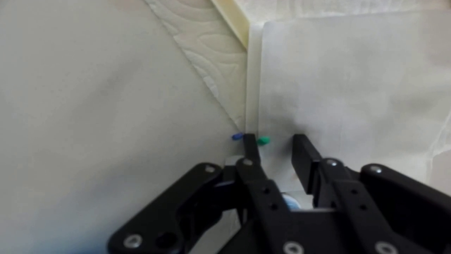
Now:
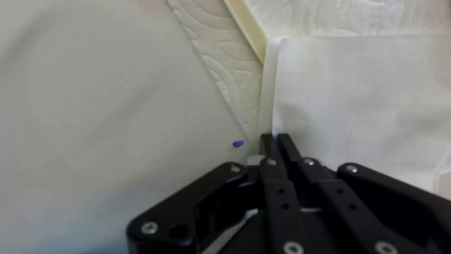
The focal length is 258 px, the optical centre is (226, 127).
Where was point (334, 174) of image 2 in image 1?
on the gripper
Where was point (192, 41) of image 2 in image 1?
[173, 37]
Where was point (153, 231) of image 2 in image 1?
on the gripper
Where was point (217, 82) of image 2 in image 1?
[204, 78]
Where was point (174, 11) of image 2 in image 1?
[150, 6]
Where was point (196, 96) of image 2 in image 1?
[182, 93]
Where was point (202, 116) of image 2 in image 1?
[191, 114]
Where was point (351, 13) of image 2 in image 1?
out of view
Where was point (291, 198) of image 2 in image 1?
on the gripper
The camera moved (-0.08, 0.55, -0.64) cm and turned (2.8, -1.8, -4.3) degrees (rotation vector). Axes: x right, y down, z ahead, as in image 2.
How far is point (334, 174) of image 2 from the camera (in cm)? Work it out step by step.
Same point in image 1: it moves with the camera, so can't triangulate
Depth by eye ≈ 12.8 cm
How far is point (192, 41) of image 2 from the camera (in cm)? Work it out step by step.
Same point in image 1: (173, 37)
Lens distortion: small
Without the rotation = (173, 37) rotated by (-2.8, 1.8, 4.3) degrees = (188, 48)
Disparity in y = 48 - 41 = 7 px, too small to triangulate
Depth by eye ≈ 14.6 cm
